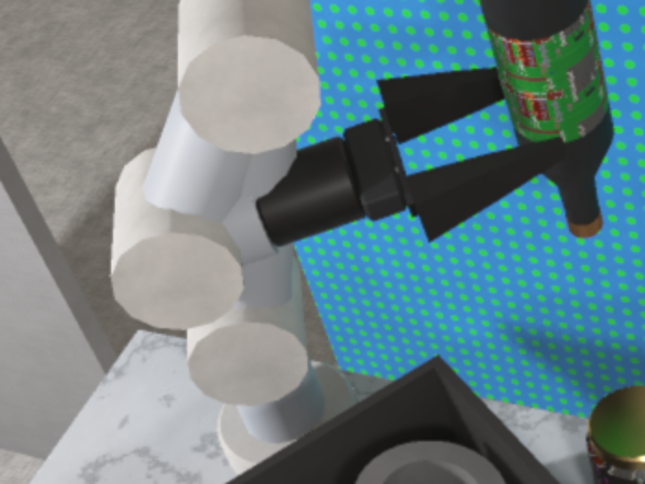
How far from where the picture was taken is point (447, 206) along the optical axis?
1.05 meters

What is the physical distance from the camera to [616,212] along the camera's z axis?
57.30 inches

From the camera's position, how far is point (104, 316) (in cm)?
263.9

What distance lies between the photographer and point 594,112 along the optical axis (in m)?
1.04

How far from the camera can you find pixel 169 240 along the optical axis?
3.422 feet

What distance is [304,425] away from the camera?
1251 mm

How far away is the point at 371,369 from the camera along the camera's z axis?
73.37 inches

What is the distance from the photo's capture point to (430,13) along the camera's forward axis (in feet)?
4.53

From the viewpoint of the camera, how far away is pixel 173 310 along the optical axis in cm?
109.0
